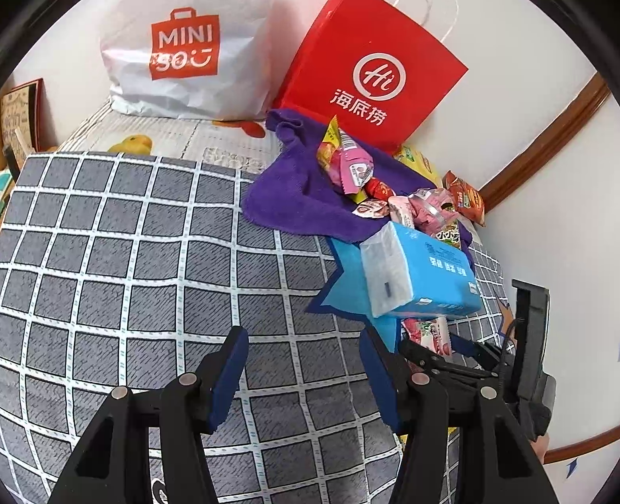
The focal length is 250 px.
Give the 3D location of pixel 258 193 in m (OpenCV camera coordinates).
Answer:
(-0.047, -0.054, 0.220)

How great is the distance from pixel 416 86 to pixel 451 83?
6.5cm

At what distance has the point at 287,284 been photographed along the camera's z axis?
207 millimetres

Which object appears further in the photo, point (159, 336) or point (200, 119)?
point (200, 119)

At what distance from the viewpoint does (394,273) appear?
8.66 inches

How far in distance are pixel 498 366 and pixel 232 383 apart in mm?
242

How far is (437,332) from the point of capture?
241 mm

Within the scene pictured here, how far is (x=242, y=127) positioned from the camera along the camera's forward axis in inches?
12.42

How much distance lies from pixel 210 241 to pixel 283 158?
0.393 ft

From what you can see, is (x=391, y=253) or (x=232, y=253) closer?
(x=232, y=253)

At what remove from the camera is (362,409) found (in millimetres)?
168

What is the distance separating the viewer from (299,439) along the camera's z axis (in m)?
0.133

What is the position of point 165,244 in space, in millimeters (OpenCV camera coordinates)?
(-113, -7, 169)

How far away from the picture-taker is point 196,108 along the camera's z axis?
0.269 meters

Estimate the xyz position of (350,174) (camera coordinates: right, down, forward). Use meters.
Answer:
(0.045, -0.085, 0.260)

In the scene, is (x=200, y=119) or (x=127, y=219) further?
(x=200, y=119)

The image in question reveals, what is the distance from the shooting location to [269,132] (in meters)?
0.344

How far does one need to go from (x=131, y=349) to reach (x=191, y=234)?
0.102 metres

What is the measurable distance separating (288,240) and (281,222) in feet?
0.060

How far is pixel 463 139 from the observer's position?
19.63 inches

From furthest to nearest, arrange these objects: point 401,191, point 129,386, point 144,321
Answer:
point 401,191 > point 144,321 > point 129,386

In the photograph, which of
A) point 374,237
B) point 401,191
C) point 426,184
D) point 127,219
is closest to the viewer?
point 127,219

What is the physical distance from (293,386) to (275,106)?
387mm
